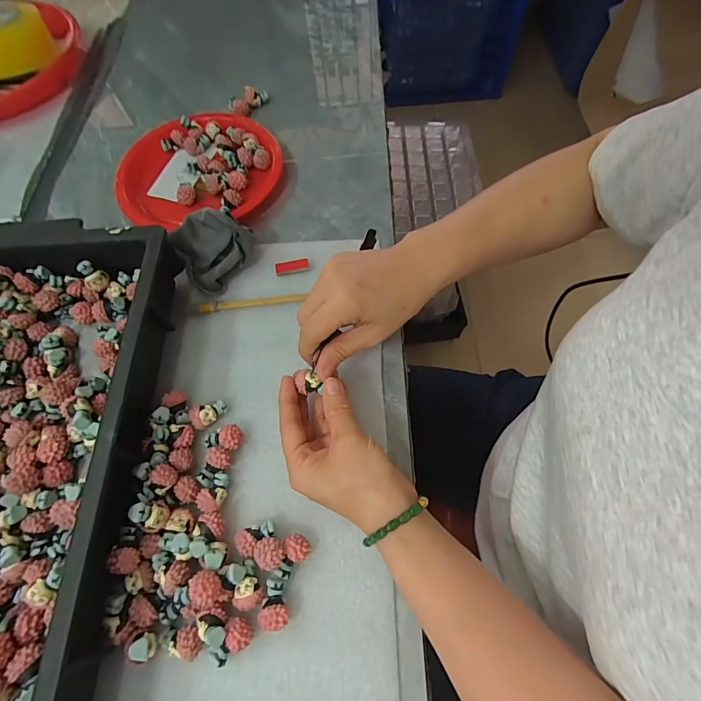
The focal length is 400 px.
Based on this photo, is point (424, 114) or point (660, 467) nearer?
point (660, 467)

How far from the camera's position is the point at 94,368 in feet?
1.158

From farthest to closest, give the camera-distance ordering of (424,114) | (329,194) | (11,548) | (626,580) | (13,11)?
(424,114)
(13,11)
(329,194)
(11,548)
(626,580)

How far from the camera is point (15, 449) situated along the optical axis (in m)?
0.302

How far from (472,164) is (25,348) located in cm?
94.9

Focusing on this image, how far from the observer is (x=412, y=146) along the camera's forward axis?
3.092 feet

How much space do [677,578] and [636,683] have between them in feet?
0.174

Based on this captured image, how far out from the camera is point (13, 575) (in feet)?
0.899

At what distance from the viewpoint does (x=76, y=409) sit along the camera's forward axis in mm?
302

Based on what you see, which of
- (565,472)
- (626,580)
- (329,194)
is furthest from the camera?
(329,194)

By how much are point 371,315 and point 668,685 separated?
0.756 ft

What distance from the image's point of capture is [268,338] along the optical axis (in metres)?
0.364

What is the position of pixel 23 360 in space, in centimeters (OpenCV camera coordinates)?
(-28.2, 0.9, 34.3)

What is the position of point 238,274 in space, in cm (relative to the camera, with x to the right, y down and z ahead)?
(-11.0, -7.5, 39.5)

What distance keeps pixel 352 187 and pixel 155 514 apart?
36.7 cm

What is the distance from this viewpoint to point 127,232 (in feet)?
1.136

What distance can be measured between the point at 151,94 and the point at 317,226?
33.6cm

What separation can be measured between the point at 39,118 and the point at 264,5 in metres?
0.375

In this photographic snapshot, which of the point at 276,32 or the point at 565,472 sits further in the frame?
the point at 276,32

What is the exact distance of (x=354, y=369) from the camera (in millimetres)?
347

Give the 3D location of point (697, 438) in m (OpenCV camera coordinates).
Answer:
(0.158, 0.040, 0.181)

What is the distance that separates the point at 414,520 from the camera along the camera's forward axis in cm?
24.5

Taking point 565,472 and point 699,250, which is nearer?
point 699,250
